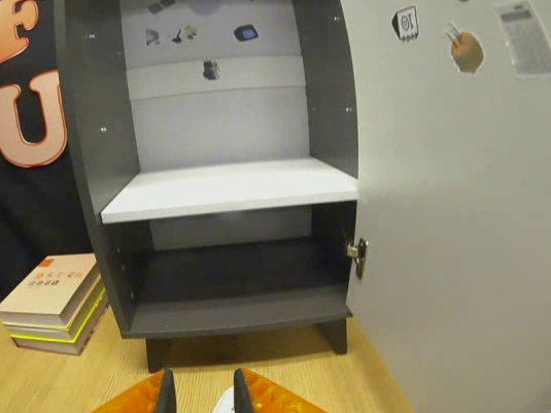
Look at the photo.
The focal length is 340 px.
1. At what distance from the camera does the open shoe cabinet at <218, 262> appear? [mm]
586 millimeters from the camera.
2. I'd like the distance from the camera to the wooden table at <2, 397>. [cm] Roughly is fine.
33 centimeters.
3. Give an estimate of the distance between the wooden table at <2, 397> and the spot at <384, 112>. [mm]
~725 millimeters
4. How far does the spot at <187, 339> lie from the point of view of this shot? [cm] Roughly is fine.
The camera is 53 centimeters from the spot at <187, 339>.
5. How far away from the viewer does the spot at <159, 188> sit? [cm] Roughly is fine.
Around 45 centimeters.
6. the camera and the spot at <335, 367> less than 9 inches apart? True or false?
false
